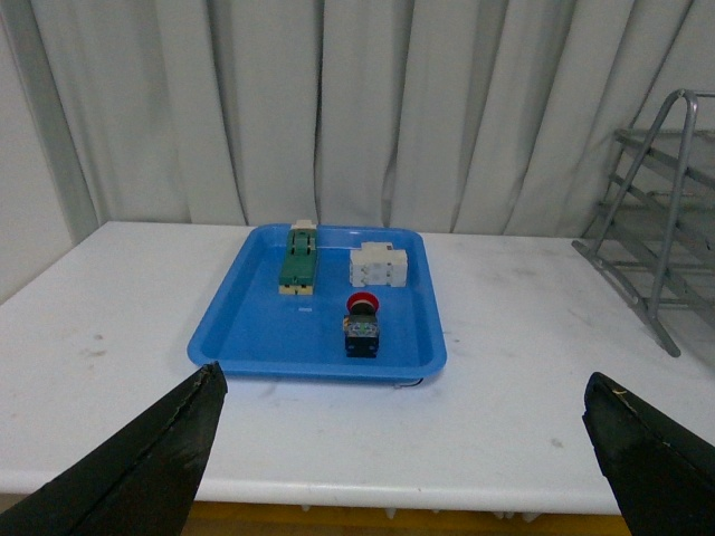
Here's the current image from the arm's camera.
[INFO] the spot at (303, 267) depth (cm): 61
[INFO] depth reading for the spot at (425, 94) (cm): 62
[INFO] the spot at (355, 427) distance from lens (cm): 42
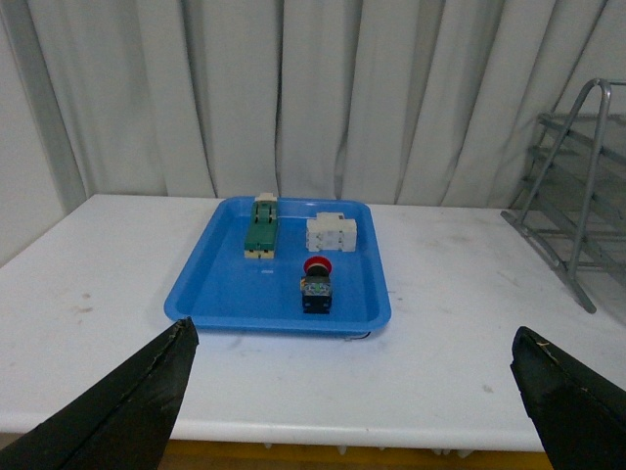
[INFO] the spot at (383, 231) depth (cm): 70
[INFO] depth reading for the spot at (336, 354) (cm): 44
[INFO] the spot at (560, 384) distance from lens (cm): 8
